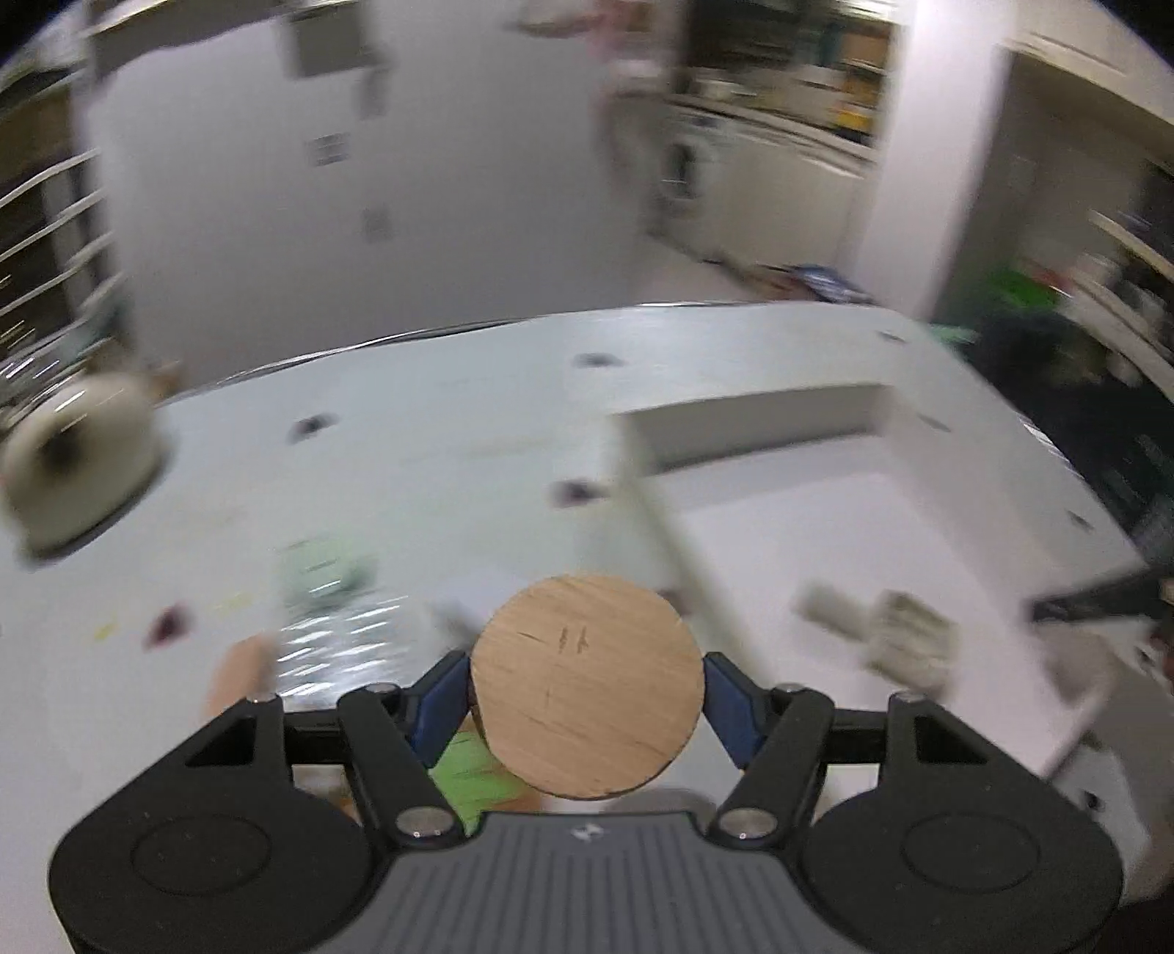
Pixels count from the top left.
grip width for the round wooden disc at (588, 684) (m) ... 0.055
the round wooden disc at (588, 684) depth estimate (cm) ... 12.7
